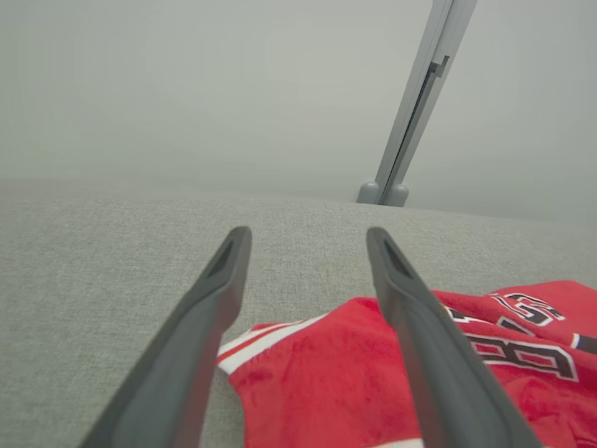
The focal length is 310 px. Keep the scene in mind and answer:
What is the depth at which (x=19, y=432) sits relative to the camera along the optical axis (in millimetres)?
151

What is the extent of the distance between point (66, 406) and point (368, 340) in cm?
16.4

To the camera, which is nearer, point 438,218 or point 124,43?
point 438,218

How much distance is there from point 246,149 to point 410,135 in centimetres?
32.7

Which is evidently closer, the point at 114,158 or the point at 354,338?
the point at 354,338

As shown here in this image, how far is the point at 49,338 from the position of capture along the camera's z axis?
190mm

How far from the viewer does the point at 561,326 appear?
182 millimetres

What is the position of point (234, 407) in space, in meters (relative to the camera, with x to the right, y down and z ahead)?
(-0.035, 0.101, 0.170)

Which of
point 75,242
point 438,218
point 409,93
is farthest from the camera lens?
point 409,93

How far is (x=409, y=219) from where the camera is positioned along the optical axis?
1.151 ft

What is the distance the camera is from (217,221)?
0.303 meters

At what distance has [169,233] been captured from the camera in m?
0.280

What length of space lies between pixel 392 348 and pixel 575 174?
29.79 inches

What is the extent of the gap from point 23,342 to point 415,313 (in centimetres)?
23.0

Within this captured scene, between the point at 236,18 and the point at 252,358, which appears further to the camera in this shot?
the point at 236,18

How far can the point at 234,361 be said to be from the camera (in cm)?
16.8

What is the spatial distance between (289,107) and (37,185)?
0.382m

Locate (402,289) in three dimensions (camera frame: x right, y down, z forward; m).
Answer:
(0.027, 0.017, 0.077)

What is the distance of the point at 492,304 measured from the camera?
19.2cm

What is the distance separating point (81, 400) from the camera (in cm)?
16.6

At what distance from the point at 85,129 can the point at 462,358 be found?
703 mm

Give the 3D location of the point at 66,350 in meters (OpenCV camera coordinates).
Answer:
(-0.138, 0.075, 0.186)

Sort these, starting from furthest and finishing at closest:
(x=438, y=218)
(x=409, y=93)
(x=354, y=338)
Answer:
(x=409, y=93) → (x=438, y=218) → (x=354, y=338)
